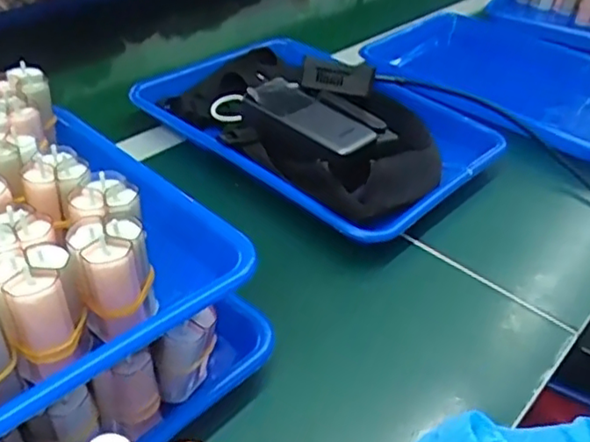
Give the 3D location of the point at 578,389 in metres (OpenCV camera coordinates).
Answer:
(0.324, 0.194, 0.709)

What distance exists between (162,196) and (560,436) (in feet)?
0.881

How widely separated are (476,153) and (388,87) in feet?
0.388

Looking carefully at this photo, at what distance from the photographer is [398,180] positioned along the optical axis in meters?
0.538

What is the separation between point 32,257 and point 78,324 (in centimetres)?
4.0

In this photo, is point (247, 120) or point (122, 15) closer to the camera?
point (247, 120)

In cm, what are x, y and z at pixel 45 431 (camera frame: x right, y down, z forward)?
(-12.6, 10.7, 31.3)

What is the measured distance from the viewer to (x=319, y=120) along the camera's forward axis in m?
0.567

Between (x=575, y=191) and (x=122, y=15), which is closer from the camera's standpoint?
(x=575, y=191)

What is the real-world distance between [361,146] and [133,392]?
29.8 centimetres

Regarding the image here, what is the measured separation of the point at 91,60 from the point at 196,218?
0.758 metres

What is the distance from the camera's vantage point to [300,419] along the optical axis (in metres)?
0.667

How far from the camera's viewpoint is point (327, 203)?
0.511 meters

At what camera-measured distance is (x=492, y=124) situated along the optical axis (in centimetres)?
67.7

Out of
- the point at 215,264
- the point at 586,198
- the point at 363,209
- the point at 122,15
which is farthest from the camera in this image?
the point at 122,15

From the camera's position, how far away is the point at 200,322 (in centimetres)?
35.1

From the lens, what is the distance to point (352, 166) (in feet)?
1.721

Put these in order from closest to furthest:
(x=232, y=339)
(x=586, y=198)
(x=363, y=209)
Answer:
(x=232, y=339) → (x=363, y=209) → (x=586, y=198)

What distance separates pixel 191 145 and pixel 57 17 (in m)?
0.437

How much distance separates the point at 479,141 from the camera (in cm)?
64.8

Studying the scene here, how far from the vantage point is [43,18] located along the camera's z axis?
0.884 m

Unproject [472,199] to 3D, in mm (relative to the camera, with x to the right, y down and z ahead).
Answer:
(170, -21, 591)

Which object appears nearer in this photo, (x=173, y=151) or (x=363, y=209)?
(x=363, y=209)
